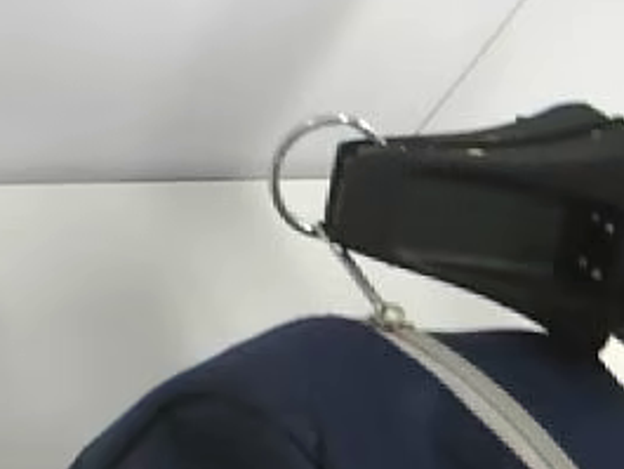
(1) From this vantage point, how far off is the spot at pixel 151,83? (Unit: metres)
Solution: 0.471 m
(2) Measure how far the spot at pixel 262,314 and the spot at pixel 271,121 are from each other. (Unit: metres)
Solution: 0.088 m
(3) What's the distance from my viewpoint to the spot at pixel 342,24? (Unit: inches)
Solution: 19.1 in
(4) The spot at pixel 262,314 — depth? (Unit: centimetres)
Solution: 50.2 cm
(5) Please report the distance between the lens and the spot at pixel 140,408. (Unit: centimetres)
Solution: 25.5 cm
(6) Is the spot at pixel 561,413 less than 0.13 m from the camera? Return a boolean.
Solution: false
